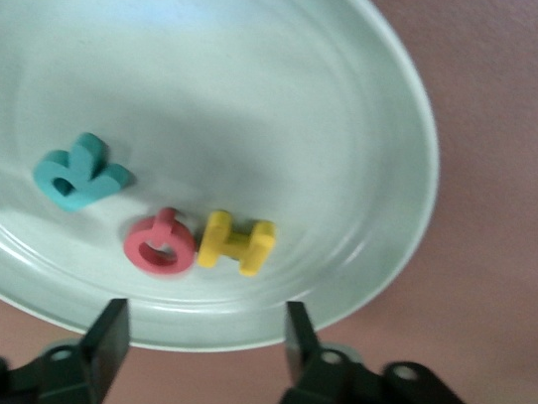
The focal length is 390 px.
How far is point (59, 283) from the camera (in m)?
0.20
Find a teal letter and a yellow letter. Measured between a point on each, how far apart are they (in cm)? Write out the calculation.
Teal letter: at (80, 176), depth ≈ 14.8 cm
Yellow letter: at (237, 242), depth ≈ 17.2 cm
Difference across the image ≈ 6.7 cm
Depth difference = 17.2 - 14.8 = 2.4 cm
Straight-line distance = √(difference across the image² + depth difference²) = √(6.7² + 2.4²) = 7.1 cm
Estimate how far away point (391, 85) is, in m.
0.12
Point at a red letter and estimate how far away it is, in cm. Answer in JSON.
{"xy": [159, 243], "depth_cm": 17.3}
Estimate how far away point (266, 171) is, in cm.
15.1
